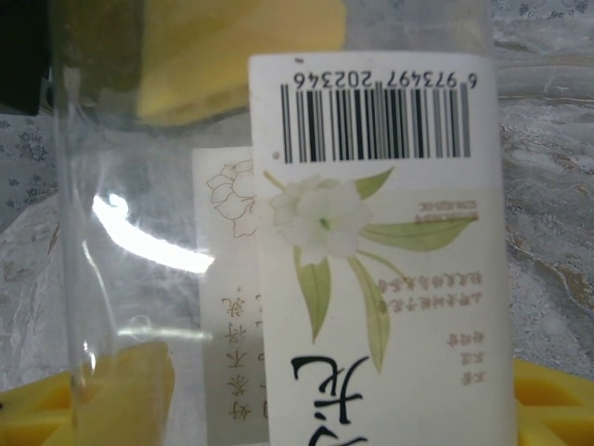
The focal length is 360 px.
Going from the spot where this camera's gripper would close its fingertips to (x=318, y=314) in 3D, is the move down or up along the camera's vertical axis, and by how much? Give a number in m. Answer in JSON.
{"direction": "up", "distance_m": 0.023}

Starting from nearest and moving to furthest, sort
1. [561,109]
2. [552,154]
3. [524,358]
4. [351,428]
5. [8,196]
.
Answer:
1. [351,428]
2. [524,358]
3. [552,154]
4. [561,109]
5. [8,196]

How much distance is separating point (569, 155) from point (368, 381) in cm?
31.4

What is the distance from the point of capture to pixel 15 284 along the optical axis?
1.387 ft

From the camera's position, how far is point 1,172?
0.534 meters

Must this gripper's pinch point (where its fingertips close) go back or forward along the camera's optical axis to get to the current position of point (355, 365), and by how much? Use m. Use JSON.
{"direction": "back", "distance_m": 0.043}

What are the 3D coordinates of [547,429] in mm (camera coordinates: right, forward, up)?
(37, 54, -31)

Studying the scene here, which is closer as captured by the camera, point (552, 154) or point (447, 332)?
point (447, 332)

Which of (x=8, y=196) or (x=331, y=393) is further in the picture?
(x=8, y=196)

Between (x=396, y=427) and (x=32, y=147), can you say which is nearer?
(x=396, y=427)

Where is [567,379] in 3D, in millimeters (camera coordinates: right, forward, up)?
(50, 66, -29)

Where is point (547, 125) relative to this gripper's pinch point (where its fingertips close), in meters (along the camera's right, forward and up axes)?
(0.208, 0.208, 0.117)

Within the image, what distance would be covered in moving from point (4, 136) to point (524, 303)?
673 millimetres

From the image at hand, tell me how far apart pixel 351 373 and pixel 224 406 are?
0.024 meters

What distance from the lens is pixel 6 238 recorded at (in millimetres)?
487

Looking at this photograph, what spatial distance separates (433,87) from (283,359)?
4.5cm

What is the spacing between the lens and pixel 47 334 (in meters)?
0.359

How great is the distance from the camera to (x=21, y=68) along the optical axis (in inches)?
3.46

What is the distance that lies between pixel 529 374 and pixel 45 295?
1.502ft

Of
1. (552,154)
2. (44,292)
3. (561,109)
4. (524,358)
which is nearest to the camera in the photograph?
(524,358)

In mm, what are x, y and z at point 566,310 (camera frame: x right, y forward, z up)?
(165, 221, -54)

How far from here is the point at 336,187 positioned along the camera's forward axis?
5.2 centimetres

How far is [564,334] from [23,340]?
46.6cm

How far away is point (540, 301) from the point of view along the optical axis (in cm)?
22.9

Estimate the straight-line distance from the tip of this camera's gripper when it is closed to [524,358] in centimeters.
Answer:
18.7

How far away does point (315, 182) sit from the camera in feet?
0.171

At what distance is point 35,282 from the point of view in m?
0.411
